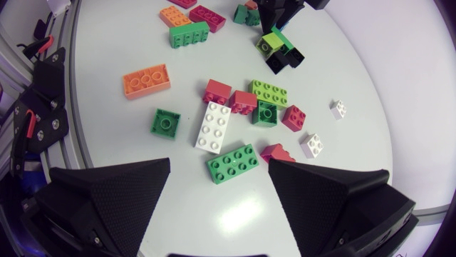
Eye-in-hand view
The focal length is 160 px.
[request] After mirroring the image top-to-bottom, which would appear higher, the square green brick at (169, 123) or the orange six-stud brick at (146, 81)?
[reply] the square green brick
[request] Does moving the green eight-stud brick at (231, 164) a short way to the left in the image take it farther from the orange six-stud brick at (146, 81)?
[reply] no
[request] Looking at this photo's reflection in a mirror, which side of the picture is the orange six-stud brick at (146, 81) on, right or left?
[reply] right
